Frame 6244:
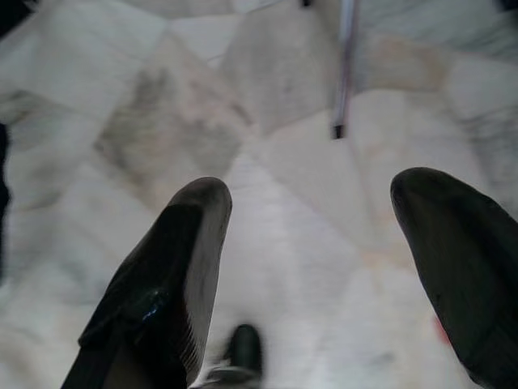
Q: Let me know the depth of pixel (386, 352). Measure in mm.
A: 639 millimeters
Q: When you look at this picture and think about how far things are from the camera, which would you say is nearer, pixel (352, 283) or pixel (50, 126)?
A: pixel (352, 283)
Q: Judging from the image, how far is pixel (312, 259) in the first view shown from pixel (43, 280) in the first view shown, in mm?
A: 622 millimeters
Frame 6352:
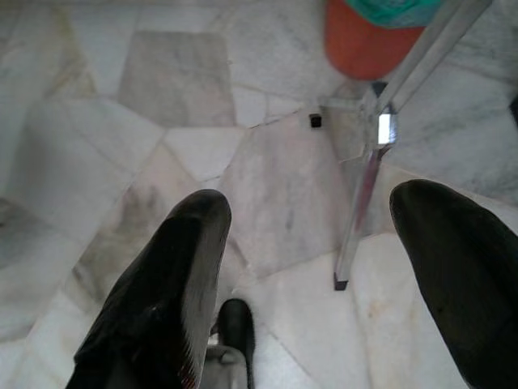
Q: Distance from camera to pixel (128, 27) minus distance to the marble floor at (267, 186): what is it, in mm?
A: 134 millimeters
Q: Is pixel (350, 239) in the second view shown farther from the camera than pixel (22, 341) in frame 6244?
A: no
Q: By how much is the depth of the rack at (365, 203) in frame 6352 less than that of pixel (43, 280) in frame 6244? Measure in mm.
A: 283 millimeters
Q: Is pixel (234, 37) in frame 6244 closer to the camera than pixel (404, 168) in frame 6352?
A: no
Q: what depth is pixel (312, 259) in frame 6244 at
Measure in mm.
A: 681 millimeters
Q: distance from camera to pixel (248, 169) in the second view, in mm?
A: 720 millimeters
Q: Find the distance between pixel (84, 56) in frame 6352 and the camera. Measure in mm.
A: 843 millimeters
